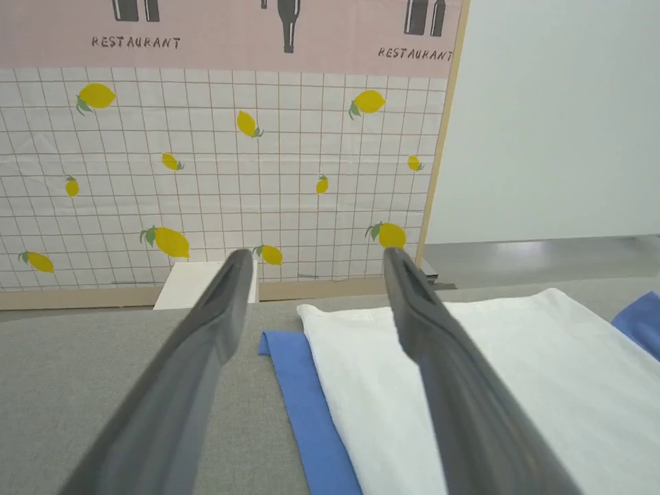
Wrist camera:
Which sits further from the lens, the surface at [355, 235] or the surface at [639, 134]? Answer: the surface at [639, 134]
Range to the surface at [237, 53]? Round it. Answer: 66 centimetres
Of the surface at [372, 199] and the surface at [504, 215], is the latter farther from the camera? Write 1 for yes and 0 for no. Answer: 1
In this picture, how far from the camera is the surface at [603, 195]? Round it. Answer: 121 centimetres
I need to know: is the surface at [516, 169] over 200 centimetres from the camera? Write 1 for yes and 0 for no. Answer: 0
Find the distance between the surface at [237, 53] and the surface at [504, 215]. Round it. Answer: 97 centimetres
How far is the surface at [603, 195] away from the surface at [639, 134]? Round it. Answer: 22 centimetres
